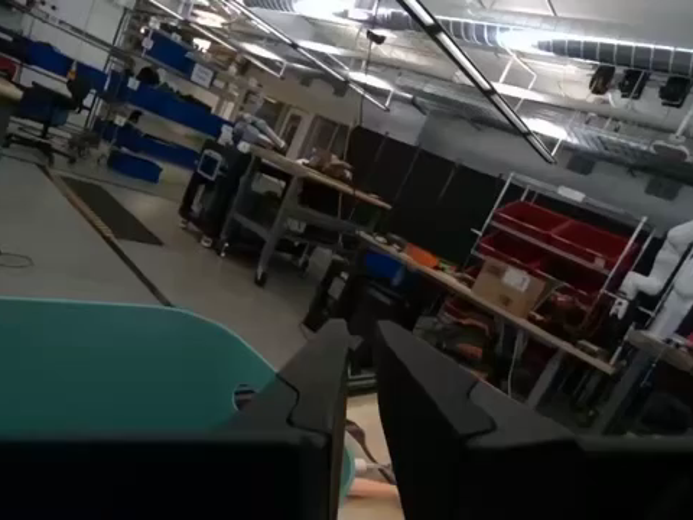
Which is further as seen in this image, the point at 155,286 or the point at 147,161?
the point at 147,161

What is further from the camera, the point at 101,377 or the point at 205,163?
the point at 205,163

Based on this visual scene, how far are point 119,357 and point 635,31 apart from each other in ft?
12.38

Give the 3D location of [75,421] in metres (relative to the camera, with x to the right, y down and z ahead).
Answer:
(-0.183, 0.109, 0.304)

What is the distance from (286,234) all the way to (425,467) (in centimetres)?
414.1

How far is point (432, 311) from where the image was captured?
3.52 metres

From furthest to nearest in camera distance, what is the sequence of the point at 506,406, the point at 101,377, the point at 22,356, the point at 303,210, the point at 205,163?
1. the point at 205,163
2. the point at 303,210
3. the point at 101,377
4. the point at 22,356
5. the point at 506,406

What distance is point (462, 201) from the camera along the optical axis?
4091mm

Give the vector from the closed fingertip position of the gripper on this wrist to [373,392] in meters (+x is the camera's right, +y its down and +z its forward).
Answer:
(0.032, 0.166, 0.552)

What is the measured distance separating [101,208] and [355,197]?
7.205 ft

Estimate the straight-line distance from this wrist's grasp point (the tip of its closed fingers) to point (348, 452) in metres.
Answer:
0.19

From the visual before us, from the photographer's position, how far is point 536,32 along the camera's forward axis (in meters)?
3.36

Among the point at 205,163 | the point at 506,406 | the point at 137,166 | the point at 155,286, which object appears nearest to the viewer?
the point at 506,406

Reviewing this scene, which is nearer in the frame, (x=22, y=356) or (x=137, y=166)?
(x=22, y=356)

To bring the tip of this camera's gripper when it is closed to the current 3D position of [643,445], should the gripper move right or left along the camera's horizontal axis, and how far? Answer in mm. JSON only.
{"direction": "right", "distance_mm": 18}

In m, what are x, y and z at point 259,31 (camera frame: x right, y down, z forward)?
(-0.956, -2.495, 5.054)

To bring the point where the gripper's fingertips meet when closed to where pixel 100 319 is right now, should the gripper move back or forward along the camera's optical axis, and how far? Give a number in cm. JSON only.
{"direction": "forward", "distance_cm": 18.5}

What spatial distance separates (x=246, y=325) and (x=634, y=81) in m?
3.44

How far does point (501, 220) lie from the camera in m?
4.40

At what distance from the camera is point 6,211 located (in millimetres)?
2953

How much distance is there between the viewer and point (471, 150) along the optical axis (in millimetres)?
4699

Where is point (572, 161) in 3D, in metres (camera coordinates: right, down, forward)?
(2.143, -0.941, 4.542)

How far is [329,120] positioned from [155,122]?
1971 mm

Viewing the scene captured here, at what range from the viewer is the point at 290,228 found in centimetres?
421.2

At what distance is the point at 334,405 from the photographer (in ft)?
0.22

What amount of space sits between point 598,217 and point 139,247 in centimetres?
385.4

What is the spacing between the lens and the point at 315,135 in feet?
15.53
